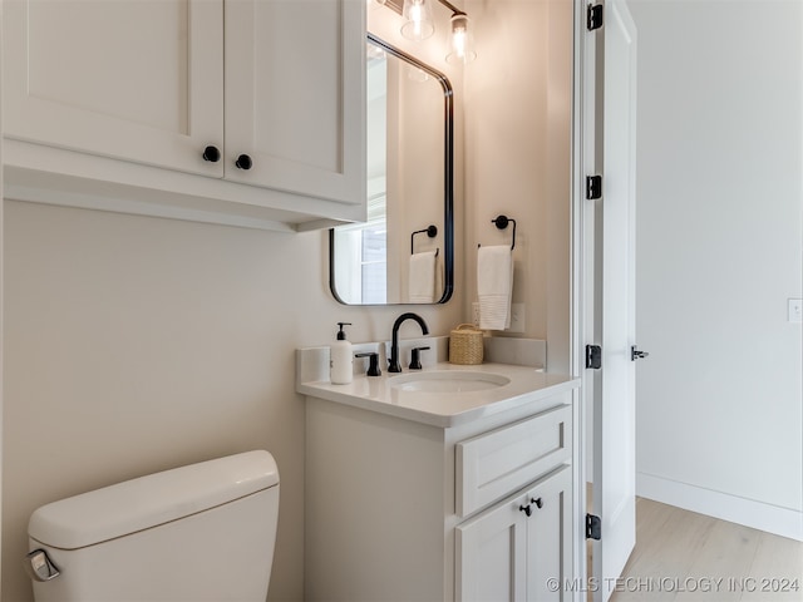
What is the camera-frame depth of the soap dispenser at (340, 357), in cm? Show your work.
Opposite edges: (341, 321), (341, 384)
True span across the line of sight ≈ 18.1 cm
Apparent span = 384 - 321 = 63 px
Focal length ≈ 470 px
Depth = focal length · true span / apparent span = 470 · 18.1 / 63 = 135.0 cm
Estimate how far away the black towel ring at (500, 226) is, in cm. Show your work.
Opposite edges: (492, 219), (513, 250)
True span across the line of sight ≈ 14.7 cm
Apparent span = √((513 - 492)² + (250 - 219)²) = 37 px
Depth = focal length · true span / apparent span = 470 · 14.7 / 37 = 186.7 cm
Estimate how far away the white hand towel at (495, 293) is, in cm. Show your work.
Opposite edges: (495, 245), (495, 330)
True span across the line of sight ≈ 32.2 cm
Apparent span = 330 - 245 = 85 px
Depth = focal length · true span / apparent span = 470 · 32.2 / 85 = 178.0 cm
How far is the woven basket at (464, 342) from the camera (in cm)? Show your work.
Opposite edges: (465, 323), (465, 365)
True span across the line of sight ≈ 15.7 cm
Apparent span = 365 - 323 = 42 px
Depth = focal length · true span / apparent span = 470 · 15.7 / 42 = 175.7 cm
